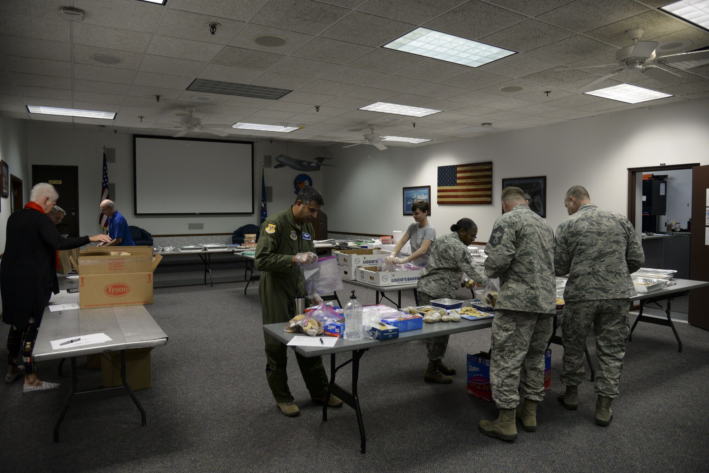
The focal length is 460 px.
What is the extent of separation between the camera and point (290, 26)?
3.73 meters

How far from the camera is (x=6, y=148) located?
7.10 m

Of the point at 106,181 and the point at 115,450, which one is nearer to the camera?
the point at 115,450

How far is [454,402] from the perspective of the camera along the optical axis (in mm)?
3389

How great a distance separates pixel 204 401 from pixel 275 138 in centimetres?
819

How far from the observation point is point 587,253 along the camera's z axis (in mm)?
3119

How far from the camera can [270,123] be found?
8.23m

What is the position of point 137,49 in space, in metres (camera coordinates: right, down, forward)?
(-2.00, -1.73, 4.21)

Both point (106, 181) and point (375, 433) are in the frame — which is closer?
point (375, 433)

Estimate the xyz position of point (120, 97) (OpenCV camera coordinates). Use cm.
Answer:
(-312, -186, 610)

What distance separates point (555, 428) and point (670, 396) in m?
1.22

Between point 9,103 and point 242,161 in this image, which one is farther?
point 242,161

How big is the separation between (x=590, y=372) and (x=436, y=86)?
3.53 meters

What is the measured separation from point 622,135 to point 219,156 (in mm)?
9057

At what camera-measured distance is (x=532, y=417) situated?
9.67 feet

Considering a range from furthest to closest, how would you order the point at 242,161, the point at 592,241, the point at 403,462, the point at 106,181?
the point at 242,161 > the point at 106,181 > the point at 592,241 > the point at 403,462

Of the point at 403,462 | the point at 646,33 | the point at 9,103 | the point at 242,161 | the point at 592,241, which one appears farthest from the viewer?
the point at 242,161

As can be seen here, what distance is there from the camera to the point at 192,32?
385 centimetres

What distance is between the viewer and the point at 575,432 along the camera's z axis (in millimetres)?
2934

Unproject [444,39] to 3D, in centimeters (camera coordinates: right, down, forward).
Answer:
(80, -176, 407)

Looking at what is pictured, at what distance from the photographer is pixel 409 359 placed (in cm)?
436

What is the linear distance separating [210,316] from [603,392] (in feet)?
15.6

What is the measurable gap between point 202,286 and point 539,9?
288 inches
